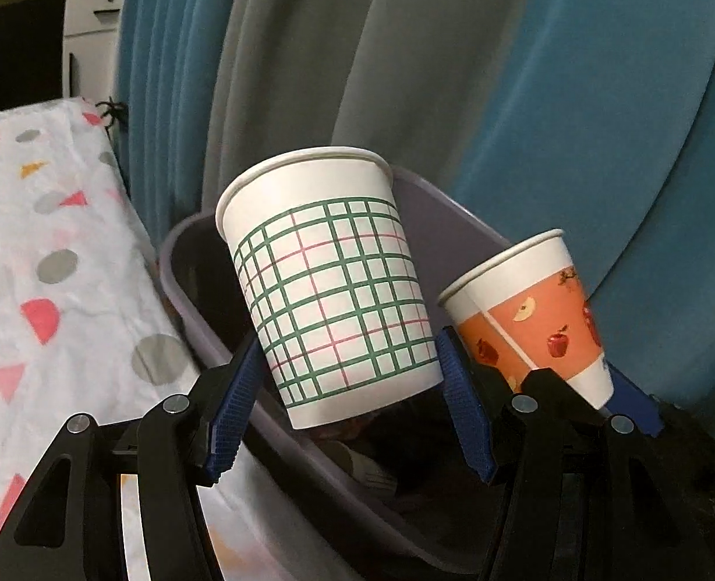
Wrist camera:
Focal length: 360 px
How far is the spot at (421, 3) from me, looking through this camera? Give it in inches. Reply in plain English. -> 7.5in, roughly.
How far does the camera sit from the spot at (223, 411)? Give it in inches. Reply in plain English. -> It's about 3.1in away.
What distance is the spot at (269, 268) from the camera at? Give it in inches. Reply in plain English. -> I'd say 3.5in.
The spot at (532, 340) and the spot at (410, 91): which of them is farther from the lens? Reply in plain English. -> The spot at (410, 91) is the more distant one.
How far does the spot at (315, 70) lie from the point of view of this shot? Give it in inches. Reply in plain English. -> About 10.8in from the camera.
